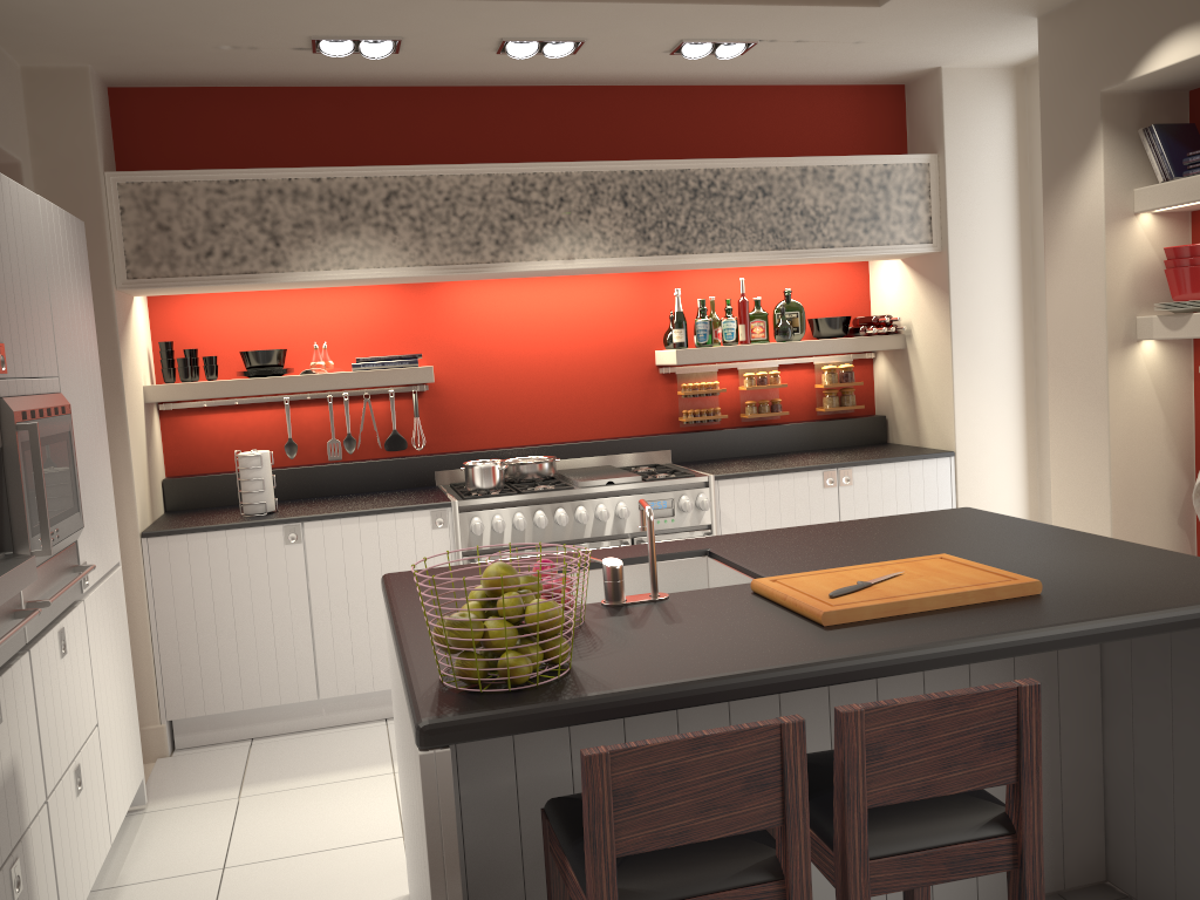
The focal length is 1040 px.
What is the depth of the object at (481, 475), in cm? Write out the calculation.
Edge pixels: (462, 469), (505, 469)
Real size ~ 20.9 cm
Size in pixels = 505 - 462 = 43 px
Depth = focal length * real size / size in pixels = 1040 * 20.9 / 43 = 505.5 cm
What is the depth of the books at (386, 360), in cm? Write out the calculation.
Edge pixels: (352, 364), (419, 359)
Real size ~ 34.6 cm
Size in pixels = sqrt((419 - 352)**2 + (364 - 359)**2) = 67 px
Depth = focal length * real size / size in pixels = 1040 * 34.6 / 67 = 537.1 cm
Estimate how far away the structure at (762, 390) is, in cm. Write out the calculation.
Edge pixels: (762, 361), (762, 420)
Real size ~ 34.1 cm
Size in pixels = 420 - 361 = 59 px
Depth = focal length * real size / size in pixels = 1040 * 34.1 / 59 = 601.1 cm
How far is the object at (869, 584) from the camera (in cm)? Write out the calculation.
Edge pixels: (828, 596), (899, 571)
Real size ~ 17.9 cm
Size in pixels = sqrt((899 - 828)**2 + (596 - 571)**2) = 75 px
Depth = focal length * real size / size in pixels = 1040 * 17.9 / 75 = 248.2 cm
